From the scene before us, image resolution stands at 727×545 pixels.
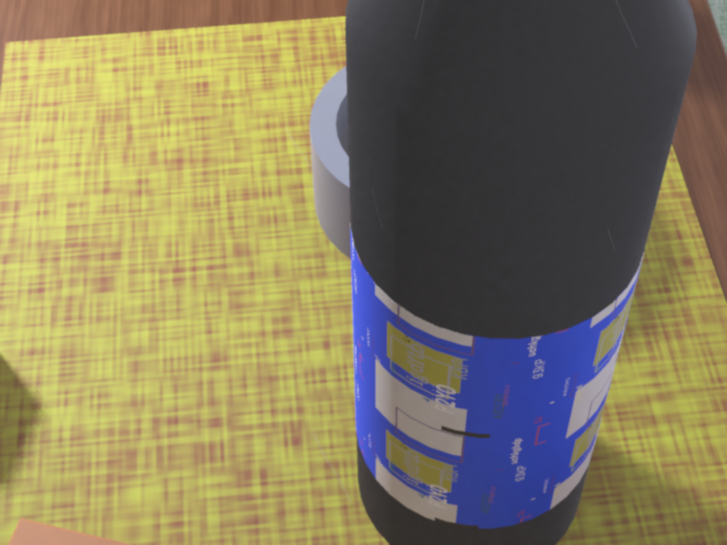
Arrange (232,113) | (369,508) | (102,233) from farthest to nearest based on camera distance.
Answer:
(232,113), (102,233), (369,508)

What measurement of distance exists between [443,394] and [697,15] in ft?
1.20

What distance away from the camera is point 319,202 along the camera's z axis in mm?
574

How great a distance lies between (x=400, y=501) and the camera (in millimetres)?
456

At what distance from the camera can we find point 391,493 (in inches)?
17.99

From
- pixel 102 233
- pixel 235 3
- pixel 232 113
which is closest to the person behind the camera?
pixel 102 233

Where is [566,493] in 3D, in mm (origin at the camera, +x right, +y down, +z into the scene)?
(71, 78, 455)

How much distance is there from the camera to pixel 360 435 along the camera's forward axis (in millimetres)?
461

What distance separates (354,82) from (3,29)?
1.321 ft

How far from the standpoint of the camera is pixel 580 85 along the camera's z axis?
0.29 m

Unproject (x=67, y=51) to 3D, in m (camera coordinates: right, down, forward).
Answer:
(-0.152, -0.113, 0.661)

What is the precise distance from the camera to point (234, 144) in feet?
2.03

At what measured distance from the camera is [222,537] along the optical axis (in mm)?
493

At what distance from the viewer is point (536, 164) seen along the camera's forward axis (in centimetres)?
30.3

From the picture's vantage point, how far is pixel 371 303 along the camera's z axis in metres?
0.38

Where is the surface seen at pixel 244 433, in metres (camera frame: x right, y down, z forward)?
(-0.048, 0.065, 0.521)

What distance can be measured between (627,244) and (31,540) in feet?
0.77

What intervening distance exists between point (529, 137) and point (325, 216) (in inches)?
11.11

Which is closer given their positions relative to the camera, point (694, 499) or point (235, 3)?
point (694, 499)

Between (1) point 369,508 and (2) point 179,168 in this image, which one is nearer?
(1) point 369,508

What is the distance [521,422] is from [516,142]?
4.91 inches

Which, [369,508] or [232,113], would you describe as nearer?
[369,508]

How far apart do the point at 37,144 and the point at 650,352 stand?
0.995 ft
